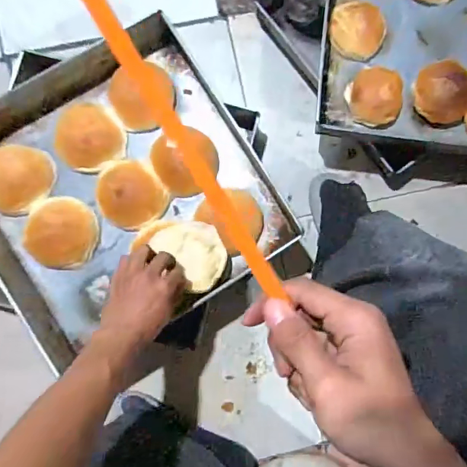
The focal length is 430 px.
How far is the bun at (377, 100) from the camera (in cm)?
72.8
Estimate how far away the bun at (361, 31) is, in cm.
73.6
